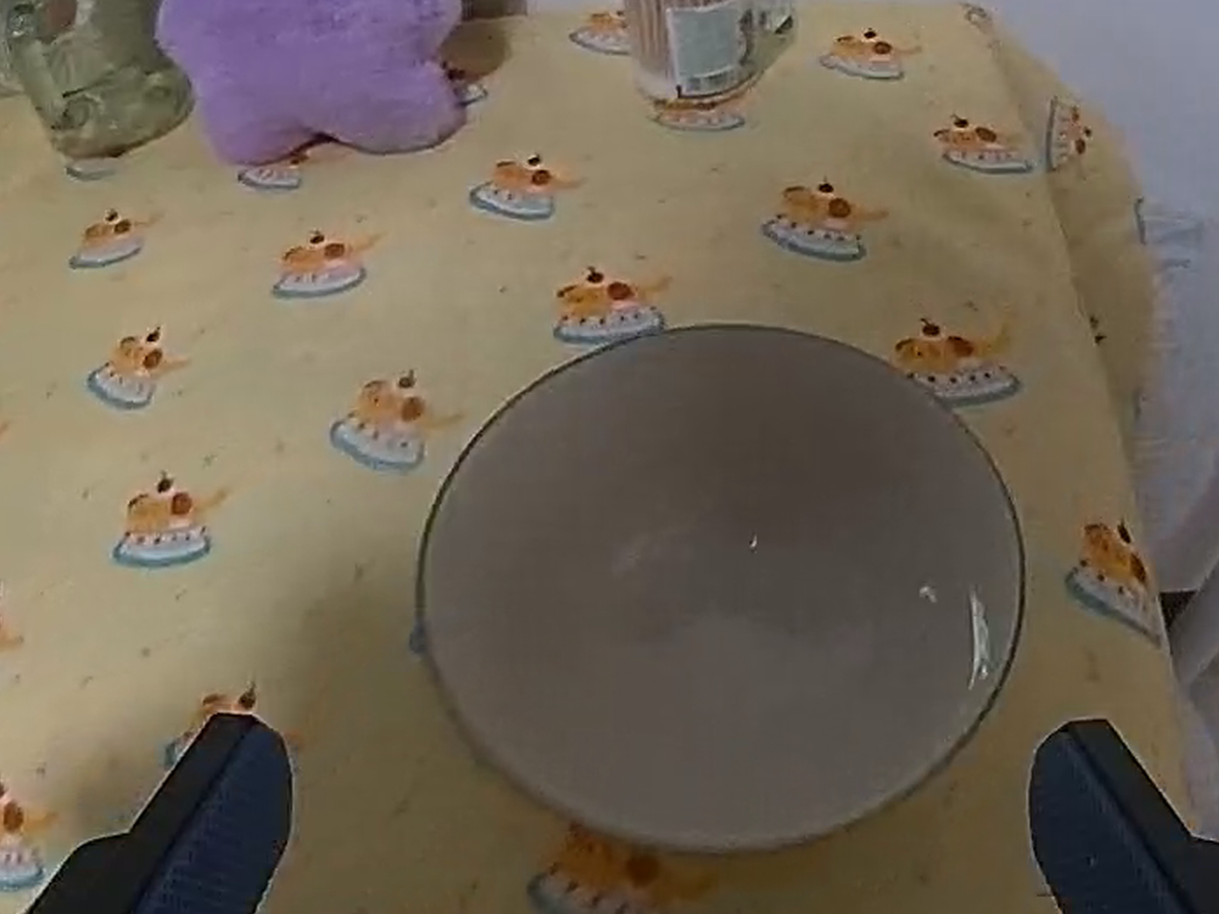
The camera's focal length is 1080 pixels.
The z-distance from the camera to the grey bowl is 265 millimetres.
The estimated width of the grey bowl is 126 millimetres.
